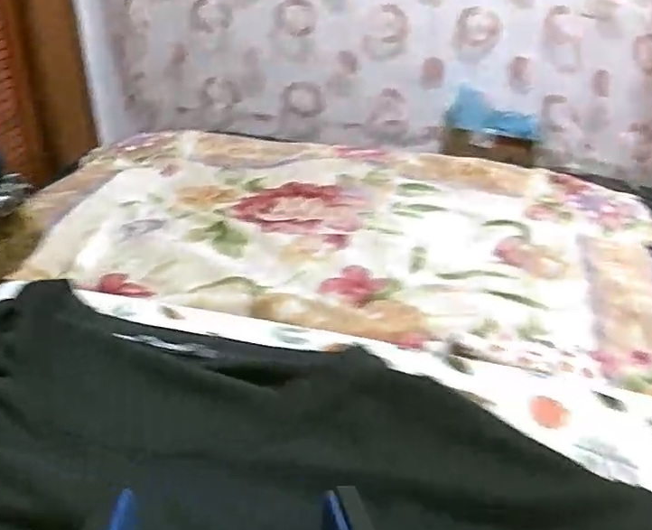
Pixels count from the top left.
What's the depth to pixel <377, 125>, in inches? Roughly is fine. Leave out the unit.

77

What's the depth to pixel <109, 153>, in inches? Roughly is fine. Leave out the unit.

51

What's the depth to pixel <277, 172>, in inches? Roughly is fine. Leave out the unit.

47

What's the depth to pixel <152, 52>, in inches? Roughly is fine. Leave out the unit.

80

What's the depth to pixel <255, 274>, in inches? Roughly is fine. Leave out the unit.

33

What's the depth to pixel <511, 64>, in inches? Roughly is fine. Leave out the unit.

67

